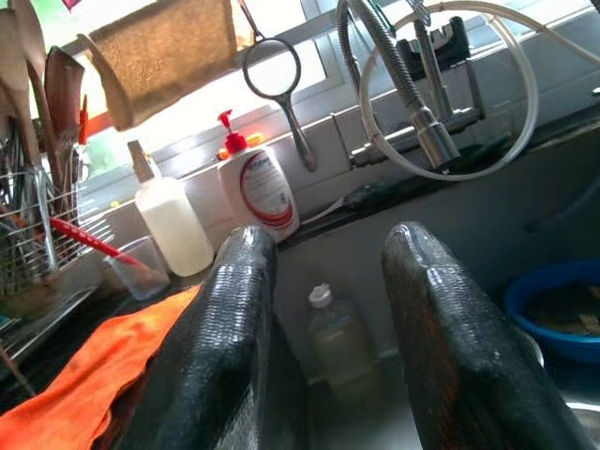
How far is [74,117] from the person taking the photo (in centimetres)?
49.9

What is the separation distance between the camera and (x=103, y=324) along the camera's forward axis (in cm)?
45.3

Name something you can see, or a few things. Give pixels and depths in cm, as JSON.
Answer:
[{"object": "orange cloth", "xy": [65, 384], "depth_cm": 33.4}]

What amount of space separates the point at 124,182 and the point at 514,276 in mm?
619

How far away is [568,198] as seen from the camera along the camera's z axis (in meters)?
0.495

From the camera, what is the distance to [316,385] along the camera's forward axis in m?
0.547

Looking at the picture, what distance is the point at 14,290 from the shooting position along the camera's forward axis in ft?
1.428

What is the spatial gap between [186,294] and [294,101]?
34.3cm

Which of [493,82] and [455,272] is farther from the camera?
[493,82]

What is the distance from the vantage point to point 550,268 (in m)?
0.504

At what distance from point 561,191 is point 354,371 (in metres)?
0.361

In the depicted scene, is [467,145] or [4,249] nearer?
[4,249]

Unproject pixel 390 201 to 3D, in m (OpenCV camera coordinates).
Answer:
(0.118, -0.030, 0.503)

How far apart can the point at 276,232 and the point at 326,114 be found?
0.221 m

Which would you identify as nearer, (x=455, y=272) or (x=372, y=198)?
(x=455, y=272)

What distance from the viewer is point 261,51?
0.519 meters

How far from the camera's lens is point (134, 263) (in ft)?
1.682

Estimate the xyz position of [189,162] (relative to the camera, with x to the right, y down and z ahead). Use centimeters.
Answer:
(-18.7, -10.2, 62.7)
